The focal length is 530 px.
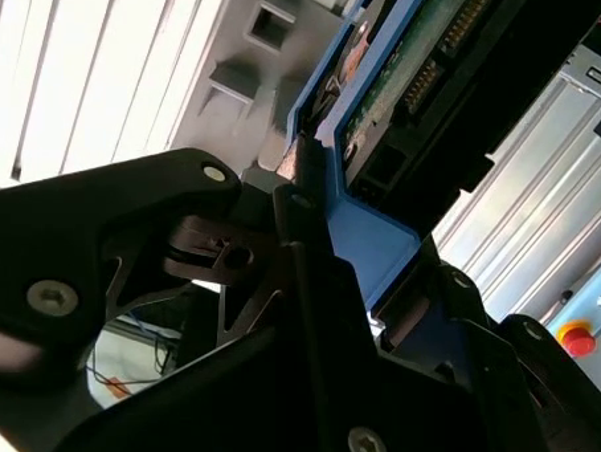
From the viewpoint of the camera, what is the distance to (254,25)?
0.378 m

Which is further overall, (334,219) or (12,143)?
(12,143)

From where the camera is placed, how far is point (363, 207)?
0.127 meters

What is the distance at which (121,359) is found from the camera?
5.035ft

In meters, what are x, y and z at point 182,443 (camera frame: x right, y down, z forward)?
(-0.014, 0.026, 0.062)

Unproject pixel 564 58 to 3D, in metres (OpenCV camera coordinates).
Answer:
(0.057, -0.036, 0.112)

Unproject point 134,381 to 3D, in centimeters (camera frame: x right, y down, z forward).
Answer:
(-50.1, 46.7, 158.6)

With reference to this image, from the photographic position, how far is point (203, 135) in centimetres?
45.9

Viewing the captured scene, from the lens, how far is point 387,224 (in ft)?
0.418

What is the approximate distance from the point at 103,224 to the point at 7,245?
0.049 ft

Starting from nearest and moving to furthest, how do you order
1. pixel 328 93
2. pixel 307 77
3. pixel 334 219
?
pixel 334 219 → pixel 328 93 → pixel 307 77

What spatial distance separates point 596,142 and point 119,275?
48.0cm

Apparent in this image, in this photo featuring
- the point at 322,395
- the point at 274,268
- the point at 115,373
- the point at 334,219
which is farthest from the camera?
the point at 115,373

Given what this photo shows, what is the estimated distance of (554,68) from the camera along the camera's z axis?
0.369ft

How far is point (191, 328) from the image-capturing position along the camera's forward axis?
4.425 ft

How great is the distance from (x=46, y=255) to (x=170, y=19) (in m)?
0.389

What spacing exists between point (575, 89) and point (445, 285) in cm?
39.5

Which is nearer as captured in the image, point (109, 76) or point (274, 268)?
point (274, 268)

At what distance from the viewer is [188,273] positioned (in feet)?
0.352

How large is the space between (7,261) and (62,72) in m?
0.425

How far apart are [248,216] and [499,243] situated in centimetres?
46.0

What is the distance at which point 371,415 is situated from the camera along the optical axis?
0.226 feet
